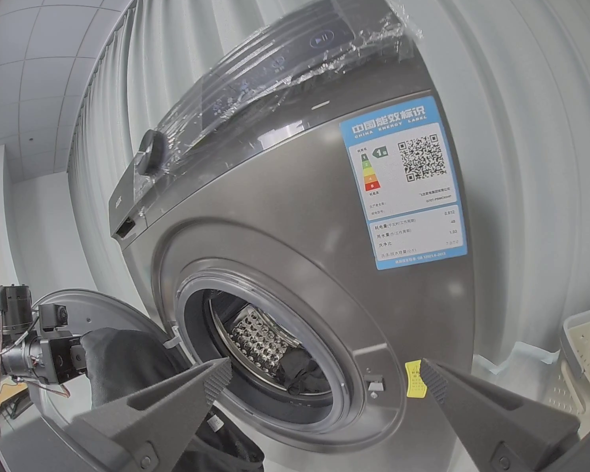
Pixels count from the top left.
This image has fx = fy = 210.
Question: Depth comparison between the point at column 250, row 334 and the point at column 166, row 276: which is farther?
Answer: point at column 250, row 334

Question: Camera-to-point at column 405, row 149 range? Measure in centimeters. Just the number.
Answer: 11.7

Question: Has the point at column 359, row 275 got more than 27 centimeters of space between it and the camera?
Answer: no

